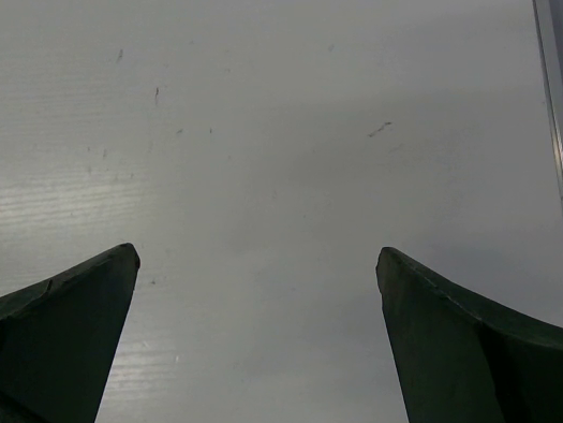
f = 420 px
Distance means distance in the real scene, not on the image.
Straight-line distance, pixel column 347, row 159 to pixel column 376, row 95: 0.048 meters.
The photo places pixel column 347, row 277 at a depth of 0.276 meters.
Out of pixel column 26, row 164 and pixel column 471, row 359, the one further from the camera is pixel column 26, row 164.
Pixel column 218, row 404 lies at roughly 0.266 meters from the camera.
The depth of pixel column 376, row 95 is 0.283 meters.
